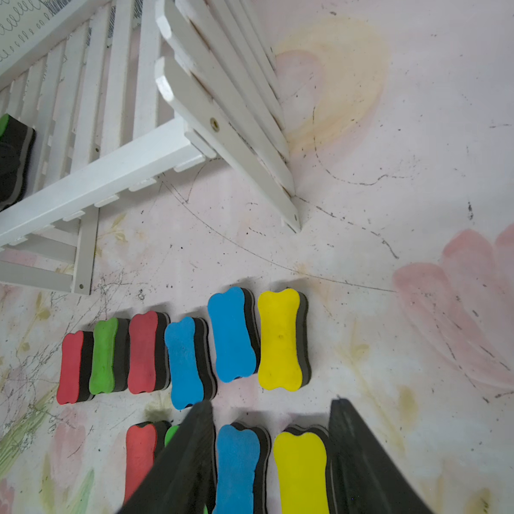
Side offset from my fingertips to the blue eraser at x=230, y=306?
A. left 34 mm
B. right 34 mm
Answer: A
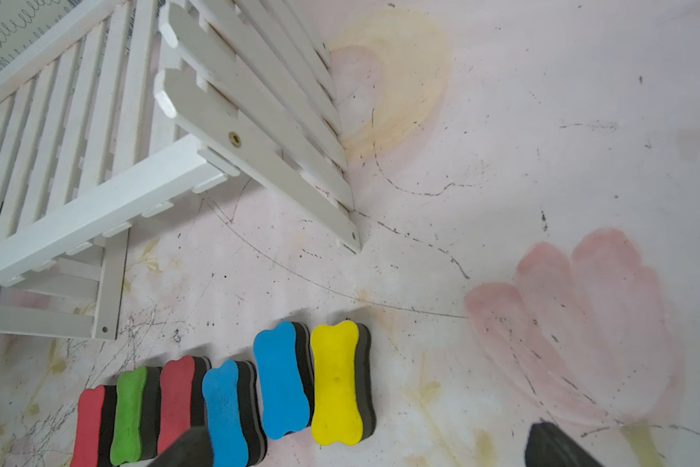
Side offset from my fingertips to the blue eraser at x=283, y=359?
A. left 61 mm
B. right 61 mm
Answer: A
